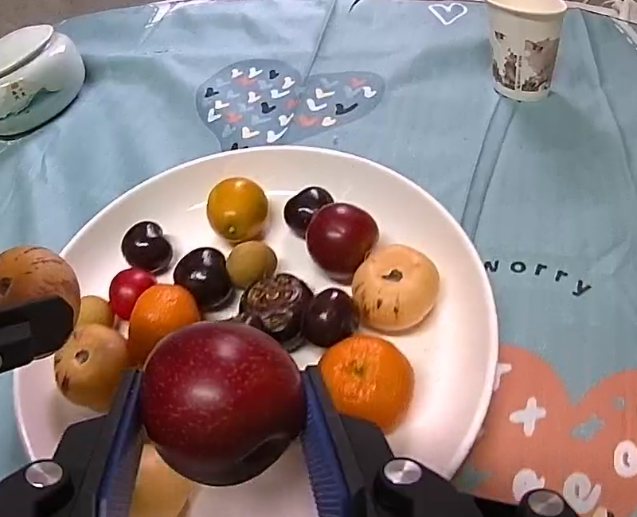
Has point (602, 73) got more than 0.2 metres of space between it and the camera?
Yes.
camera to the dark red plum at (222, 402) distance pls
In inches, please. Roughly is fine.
4 inches.
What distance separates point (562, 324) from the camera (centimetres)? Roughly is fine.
25 centimetres.
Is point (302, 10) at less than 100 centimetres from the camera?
Yes.
